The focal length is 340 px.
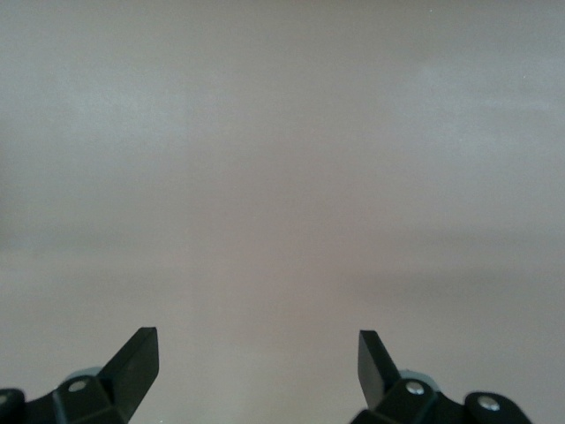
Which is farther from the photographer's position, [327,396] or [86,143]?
[327,396]

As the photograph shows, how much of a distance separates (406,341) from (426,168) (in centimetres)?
28.6

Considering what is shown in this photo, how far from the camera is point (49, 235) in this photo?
55.9cm

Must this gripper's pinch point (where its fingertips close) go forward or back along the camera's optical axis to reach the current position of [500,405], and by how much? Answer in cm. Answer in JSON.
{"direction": "back", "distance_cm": 7.0}

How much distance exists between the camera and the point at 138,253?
559 mm

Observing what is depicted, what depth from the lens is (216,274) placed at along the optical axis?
0.561 metres

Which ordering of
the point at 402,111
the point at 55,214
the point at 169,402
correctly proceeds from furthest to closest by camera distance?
the point at 169,402, the point at 55,214, the point at 402,111

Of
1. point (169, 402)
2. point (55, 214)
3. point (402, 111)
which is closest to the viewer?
point (402, 111)

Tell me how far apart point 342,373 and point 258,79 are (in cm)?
49.9

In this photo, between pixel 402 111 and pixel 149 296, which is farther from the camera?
pixel 149 296

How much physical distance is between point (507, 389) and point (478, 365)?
0.066 m

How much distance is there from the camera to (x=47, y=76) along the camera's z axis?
0.525 m

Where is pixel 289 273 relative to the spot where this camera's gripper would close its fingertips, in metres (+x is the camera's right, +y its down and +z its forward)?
(0.018, 0.038, 0.393)

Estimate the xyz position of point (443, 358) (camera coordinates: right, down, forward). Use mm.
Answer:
(267, 243, 569)

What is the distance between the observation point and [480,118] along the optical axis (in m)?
0.516

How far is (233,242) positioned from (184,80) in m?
0.261

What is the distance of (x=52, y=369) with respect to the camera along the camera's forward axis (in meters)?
0.589

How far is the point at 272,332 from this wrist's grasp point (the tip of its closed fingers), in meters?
0.431

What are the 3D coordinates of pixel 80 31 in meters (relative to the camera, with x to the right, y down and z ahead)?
(-0.310, -0.277, 0.514)

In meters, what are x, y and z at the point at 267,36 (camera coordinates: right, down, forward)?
(-0.026, -0.264, 0.508)

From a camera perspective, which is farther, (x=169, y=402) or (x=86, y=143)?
(x=169, y=402)

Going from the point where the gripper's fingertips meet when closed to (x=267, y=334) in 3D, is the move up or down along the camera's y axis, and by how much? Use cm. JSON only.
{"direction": "down", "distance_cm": 14.3}

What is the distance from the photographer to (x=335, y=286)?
0.558 m

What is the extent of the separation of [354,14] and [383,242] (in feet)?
1.140

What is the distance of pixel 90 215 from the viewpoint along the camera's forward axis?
0.553m

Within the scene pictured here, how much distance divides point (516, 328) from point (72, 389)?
65.4 cm

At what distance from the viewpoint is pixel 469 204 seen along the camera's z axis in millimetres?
534
